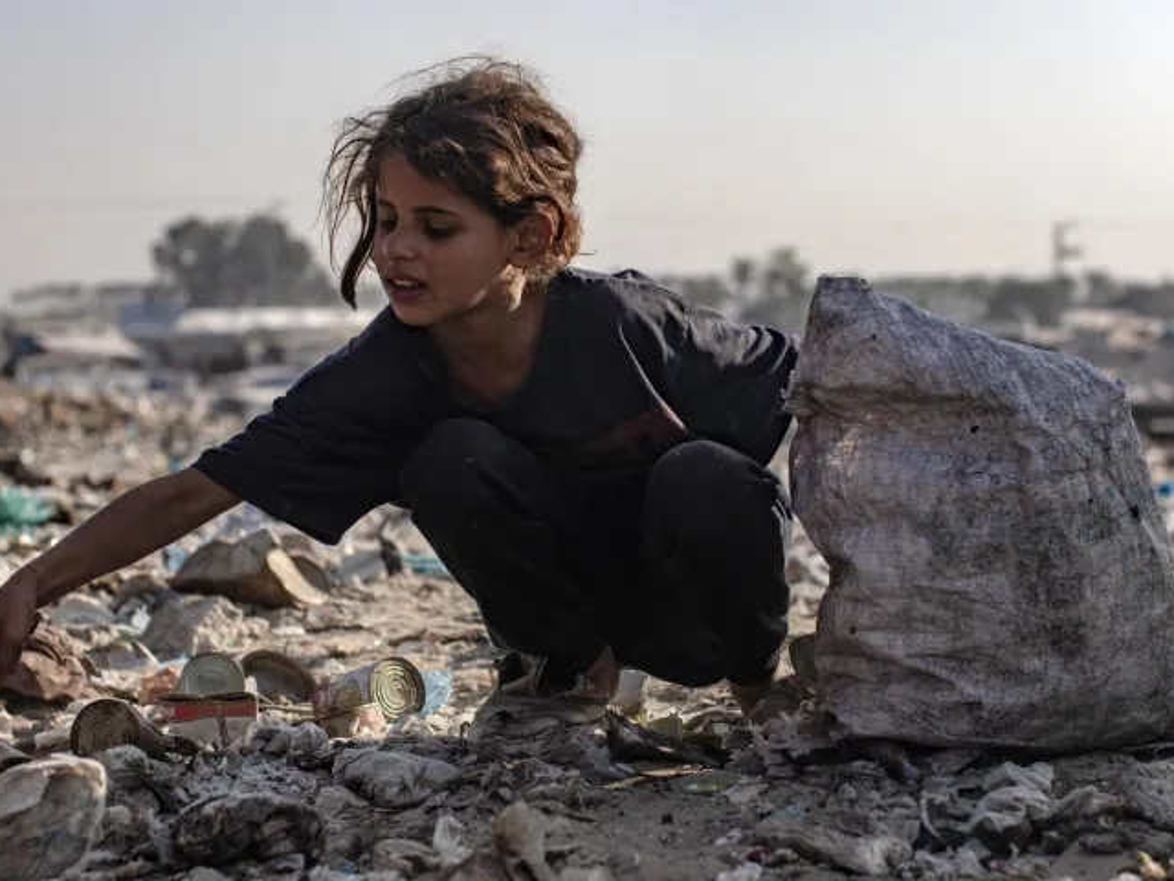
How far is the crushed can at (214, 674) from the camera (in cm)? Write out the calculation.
Edge pixels: (175, 684), (245, 676)
Physical size ~ 14.9 cm
Size in pixels = sqrt((245 - 175)**2 + (684 - 676)**2) = 70 px
Focal length ~ 1500 px
Distance = focal length * physical size / size in pixels = 1500 * 14.9 / 70 = 319.3 cm
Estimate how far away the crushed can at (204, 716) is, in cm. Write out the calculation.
Edge pixels: (164, 718), (259, 715)
Physical size ~ 17.4 cm
Size in pixels = sqrt((259 - 164)**2 + (718 - 715)**2) = 95 px
Distance = focal length * physical size / size in pixels = 1500 * 17.4 / 95 = 274.7 cm
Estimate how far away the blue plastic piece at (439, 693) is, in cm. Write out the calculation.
Edge pixels: (435, 670), (433, 714)
Physical size ~ 9.7 cm
Size in pixels = sqrt((435 - 433)**2 + (714 - 670)**2) = 44 px
Distance = focal length * physical size / size in pixels = 1500 * 9.7 / 44 = 330.7 cm
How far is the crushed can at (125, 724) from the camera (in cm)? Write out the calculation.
Edge pixels: (69, 736), (167, 738)
Physical size ~ 17.0 cm
Size in pixels = sqrt((167 - 69)**2 + (738 - 736)**2) = 98 px
Distance = focal length * physical size / size in pixels = 1500 * 17.0 / 98 = 260.2 cm
